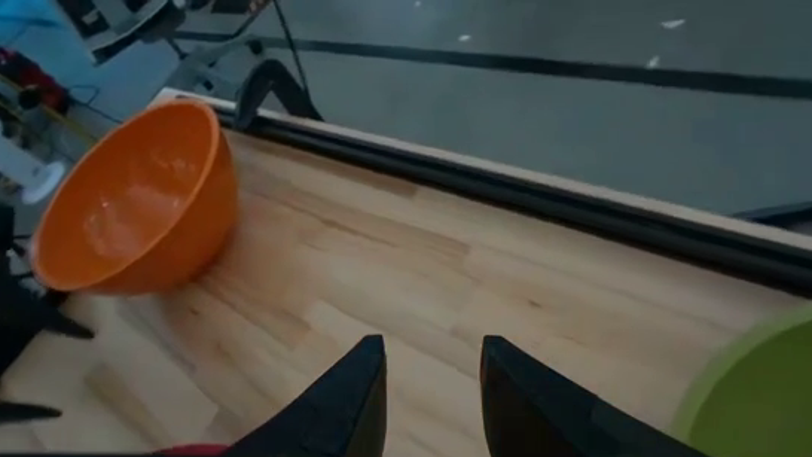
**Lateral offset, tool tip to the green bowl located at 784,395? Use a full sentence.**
Compared with the fingertips, the green bowl located at 784,395 sits off to the side by 17.0 cm to the right.

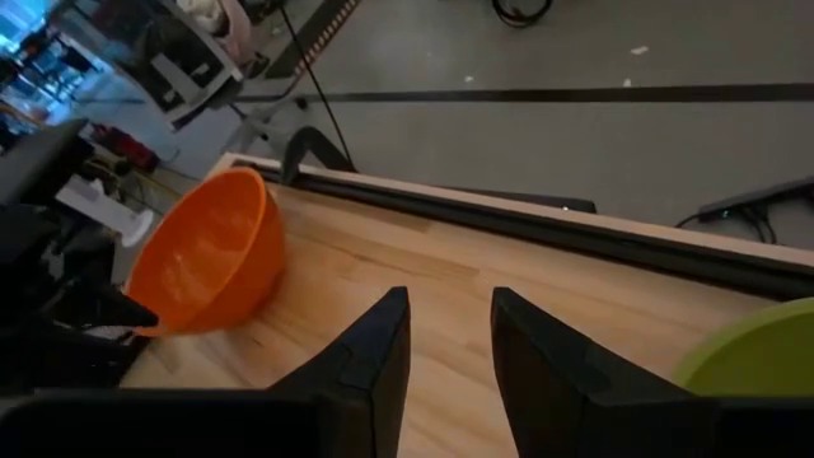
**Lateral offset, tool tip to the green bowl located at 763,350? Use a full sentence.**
Compared with the fingertips, the green bowl located at 763,350 sits off to the side by 16.8 cm to the right.

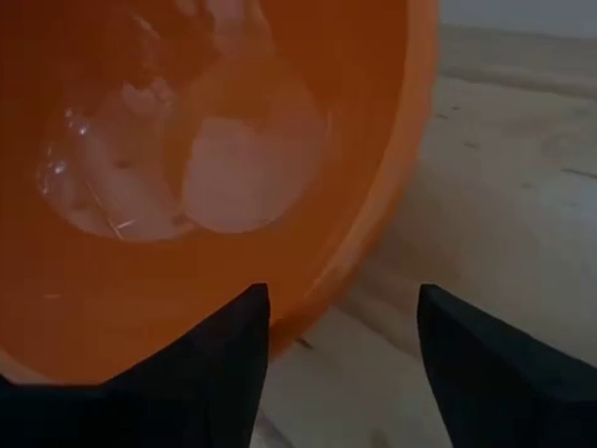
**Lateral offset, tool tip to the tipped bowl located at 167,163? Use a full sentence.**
Compared with the fingertips, the tipped bowl located at 167,163 sits off to the side by 8.4 cm to the left.

